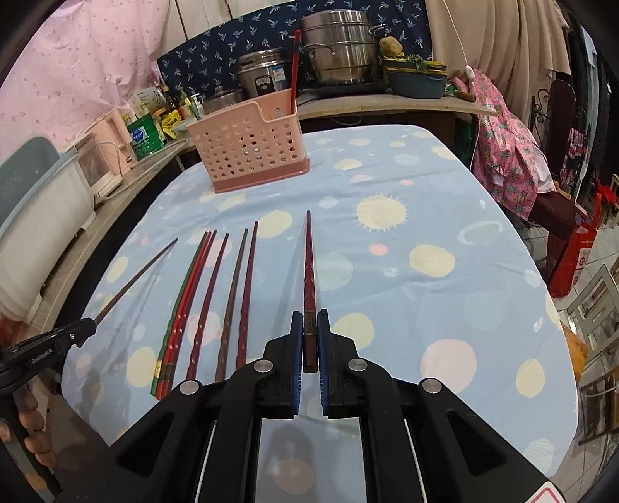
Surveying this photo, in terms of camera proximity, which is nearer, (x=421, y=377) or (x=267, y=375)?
(x=267, y=375)

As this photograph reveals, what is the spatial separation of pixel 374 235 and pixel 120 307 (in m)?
0.366

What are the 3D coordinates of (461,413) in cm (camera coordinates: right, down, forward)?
(4.0, 4.1, 4.5)

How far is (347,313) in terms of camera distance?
0.201 m

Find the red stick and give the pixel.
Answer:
(310,267)

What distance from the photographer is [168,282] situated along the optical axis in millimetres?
279

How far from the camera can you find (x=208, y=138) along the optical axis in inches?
13.32

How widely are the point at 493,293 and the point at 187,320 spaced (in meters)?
0.311

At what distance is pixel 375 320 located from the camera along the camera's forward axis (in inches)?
7.52

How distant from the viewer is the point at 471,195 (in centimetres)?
27.0

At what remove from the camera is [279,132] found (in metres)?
0.338

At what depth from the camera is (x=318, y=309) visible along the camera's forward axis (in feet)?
0.691

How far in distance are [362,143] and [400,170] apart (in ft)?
0.471

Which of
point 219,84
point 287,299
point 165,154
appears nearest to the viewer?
point 287,299

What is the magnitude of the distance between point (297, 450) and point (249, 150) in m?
0.399

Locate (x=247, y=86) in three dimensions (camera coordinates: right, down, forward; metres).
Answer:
(-0.267, -0.722, 0.781)

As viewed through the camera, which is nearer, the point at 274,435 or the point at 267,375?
the point at 267,375

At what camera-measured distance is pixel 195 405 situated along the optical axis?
51mm
